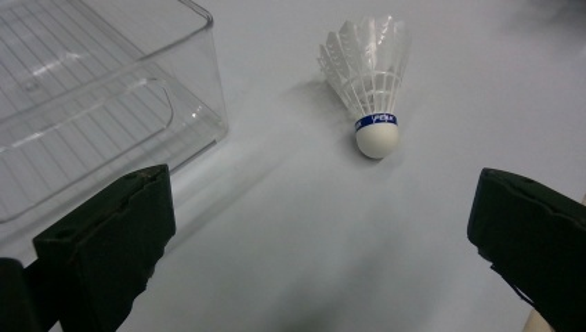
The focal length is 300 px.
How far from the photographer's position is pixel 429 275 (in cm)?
15.6

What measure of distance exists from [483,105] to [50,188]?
0.297 m

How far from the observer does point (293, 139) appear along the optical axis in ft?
0.658

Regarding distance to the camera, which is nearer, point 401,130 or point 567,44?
point 401,130

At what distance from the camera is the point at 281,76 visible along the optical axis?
0.768 ft

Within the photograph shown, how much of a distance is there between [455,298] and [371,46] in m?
0.147

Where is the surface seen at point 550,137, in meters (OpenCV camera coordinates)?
(0.186, -0.021, 0.215)

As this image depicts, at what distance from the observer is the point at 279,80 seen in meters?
0.231

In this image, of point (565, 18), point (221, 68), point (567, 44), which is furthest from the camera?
point (565, 18)

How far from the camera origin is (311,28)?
0.272 meters

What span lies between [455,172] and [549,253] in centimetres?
13.9

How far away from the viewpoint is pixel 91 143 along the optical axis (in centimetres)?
19.0

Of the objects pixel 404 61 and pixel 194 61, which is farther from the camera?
pixel 404 61

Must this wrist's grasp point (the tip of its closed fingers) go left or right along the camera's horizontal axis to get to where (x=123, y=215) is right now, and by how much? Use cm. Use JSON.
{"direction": "left", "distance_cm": 4.7}

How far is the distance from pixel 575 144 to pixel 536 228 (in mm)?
208

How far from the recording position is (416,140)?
20.6 centimetres

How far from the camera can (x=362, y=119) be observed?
0.600ft

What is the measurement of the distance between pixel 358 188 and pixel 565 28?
298 millimetres

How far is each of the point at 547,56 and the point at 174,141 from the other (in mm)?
327

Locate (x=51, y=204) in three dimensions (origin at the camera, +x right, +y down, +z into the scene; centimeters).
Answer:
(-13.4, 2.1, 16.5)

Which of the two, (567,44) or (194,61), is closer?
(194,61)

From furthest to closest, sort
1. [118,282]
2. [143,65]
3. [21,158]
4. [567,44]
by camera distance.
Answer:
[567,44]
[21,158]
[143,65]
[118,282]

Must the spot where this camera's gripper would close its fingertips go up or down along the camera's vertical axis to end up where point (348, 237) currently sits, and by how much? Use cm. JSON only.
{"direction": "down", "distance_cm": 3.2}

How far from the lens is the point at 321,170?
18.8 centimetres

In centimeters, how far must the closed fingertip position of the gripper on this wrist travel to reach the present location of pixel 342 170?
7.8

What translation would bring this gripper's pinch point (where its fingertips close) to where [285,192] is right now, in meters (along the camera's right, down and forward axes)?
(-0.014, 0.008, 0.064)

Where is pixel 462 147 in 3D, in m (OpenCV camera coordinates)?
(0.116, -0.013, 0.205)
